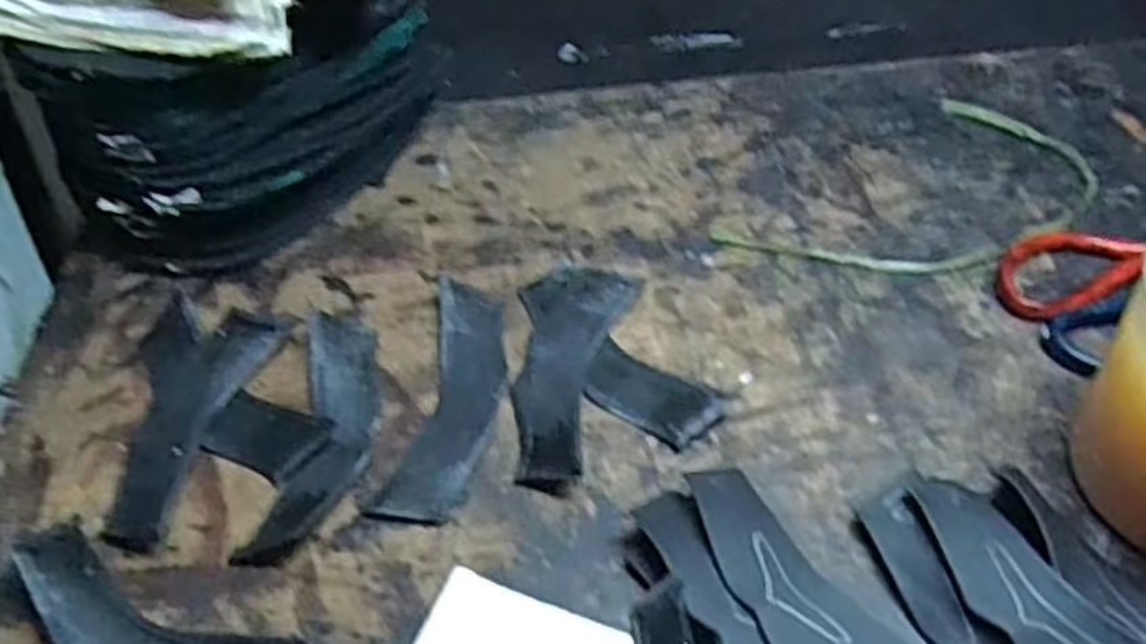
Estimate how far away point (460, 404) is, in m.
0.457
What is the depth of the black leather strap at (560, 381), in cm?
47.9
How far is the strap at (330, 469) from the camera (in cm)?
45.2
